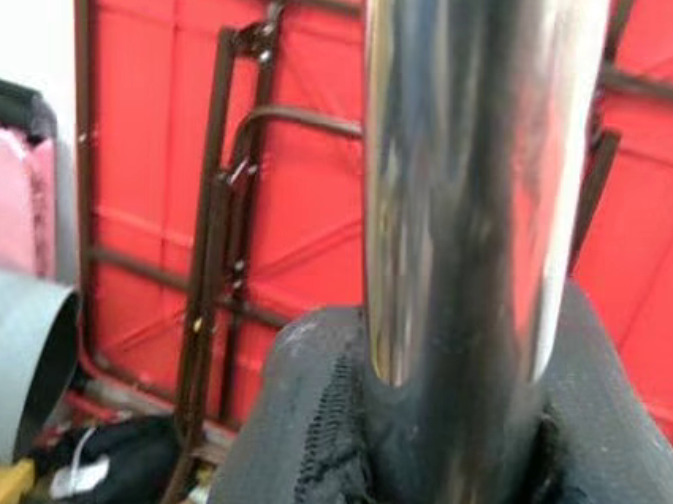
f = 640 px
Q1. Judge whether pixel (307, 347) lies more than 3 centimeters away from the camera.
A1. Yep.

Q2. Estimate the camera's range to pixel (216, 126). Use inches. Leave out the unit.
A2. 28.6

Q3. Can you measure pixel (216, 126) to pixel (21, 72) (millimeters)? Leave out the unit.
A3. 420

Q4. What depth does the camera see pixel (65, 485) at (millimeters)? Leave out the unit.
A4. 1033

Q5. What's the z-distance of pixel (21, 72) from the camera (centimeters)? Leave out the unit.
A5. 95.5

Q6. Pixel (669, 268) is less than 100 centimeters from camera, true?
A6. Yep.

